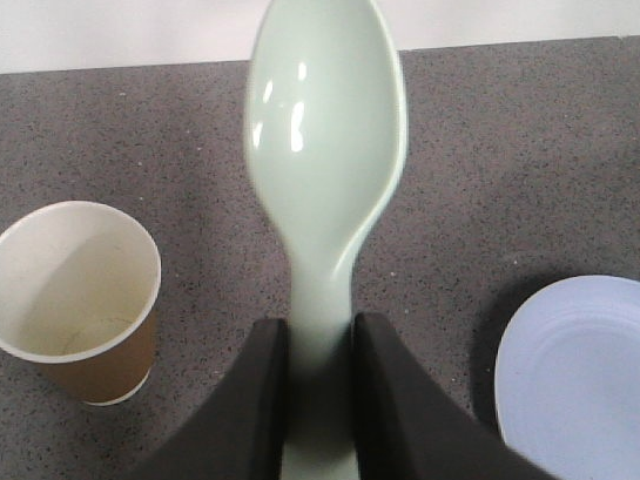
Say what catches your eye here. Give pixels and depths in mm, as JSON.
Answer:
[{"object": "spoon", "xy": [327, 142], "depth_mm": 127}]

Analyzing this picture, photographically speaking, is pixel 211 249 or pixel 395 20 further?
pixel 395 20

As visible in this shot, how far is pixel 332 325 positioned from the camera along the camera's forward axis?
11.4 cm

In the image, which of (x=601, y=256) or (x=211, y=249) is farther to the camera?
(x=601, y=256)

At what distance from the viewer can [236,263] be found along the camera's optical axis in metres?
0.453

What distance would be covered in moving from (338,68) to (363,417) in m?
0.076

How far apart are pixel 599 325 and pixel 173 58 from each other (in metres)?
0.440

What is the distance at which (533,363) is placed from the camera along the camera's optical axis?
427mm

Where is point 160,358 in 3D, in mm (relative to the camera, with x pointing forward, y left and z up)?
(406, 110, -82)

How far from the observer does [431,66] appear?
0.608 meters

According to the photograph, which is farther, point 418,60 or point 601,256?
point 418,60

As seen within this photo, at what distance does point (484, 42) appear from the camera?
0.636 meters

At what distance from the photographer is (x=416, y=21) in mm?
585

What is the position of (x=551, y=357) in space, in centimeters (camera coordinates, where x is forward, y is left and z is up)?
(43.5, -17.1, -8.6)

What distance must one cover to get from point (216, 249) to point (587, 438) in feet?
0.981

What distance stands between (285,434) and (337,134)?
6.3 centimetres

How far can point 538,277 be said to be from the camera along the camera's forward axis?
0.486m

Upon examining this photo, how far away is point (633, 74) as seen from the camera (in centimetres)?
65.0
